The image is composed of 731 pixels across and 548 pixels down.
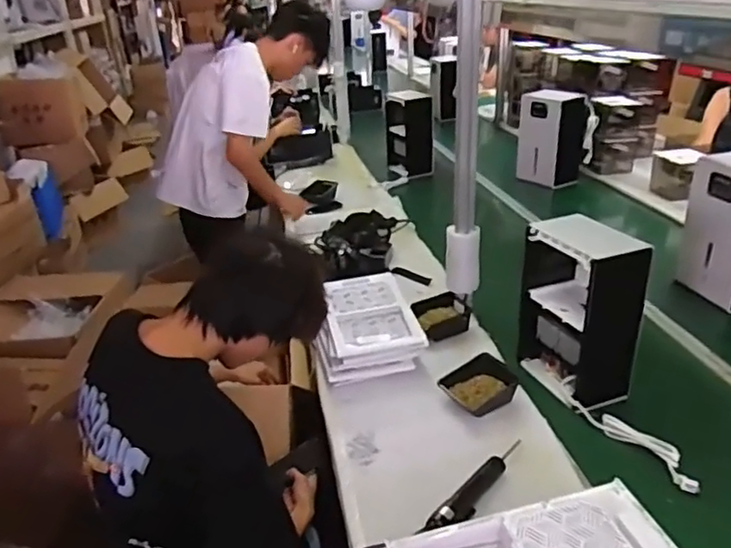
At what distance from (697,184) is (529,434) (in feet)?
2.92

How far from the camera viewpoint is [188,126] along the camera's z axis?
6.620ft

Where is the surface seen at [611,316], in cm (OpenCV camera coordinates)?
(47.3, 8.2, 122.6)

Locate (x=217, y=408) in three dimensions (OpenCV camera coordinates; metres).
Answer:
(-0.326, 0.294, 1.316)

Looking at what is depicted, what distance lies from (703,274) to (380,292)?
2.818 ft

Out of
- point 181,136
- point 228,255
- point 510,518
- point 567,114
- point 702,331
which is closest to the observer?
point 510,518

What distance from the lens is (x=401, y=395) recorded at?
1.36 metres

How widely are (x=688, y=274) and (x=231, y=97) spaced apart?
145.6 cm

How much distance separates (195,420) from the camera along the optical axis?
1.28m

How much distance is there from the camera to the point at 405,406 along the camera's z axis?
1.32 metres

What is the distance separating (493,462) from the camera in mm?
1150

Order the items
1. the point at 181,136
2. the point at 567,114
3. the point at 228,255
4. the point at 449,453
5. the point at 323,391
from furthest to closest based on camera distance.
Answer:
the point at 567,114, the point at 181,136, the point at 323,391, the point at 449,453, the point at 228,255

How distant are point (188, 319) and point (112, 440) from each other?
0.23 metres

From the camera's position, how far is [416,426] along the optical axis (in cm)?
127.7

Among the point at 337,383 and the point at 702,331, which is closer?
the point at 337,383

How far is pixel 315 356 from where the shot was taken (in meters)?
1.52

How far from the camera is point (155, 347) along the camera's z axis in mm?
996

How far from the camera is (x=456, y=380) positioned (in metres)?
1.36

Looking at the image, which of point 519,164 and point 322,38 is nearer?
point 322,38

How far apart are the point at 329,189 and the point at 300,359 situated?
1.21m

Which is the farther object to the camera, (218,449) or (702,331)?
(702,331)

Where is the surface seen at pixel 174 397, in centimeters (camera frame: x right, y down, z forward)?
(-39.8, 25.7, 124.4)

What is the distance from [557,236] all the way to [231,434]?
813mm
